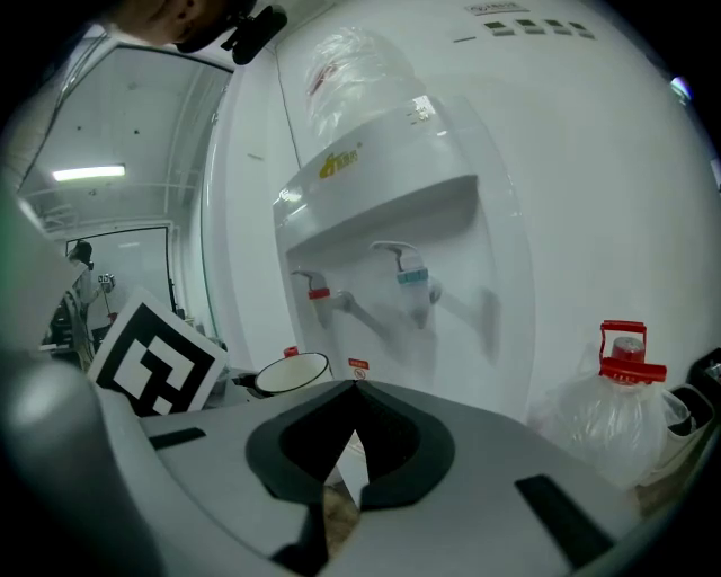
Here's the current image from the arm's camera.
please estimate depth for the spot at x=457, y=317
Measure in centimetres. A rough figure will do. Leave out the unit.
15
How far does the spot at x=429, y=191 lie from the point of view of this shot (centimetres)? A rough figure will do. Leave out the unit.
13
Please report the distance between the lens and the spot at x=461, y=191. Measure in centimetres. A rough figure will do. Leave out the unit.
12
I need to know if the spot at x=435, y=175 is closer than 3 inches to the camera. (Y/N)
N
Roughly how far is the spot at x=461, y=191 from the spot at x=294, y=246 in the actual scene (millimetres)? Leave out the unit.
201
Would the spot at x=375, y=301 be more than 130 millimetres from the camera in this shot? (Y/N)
Y
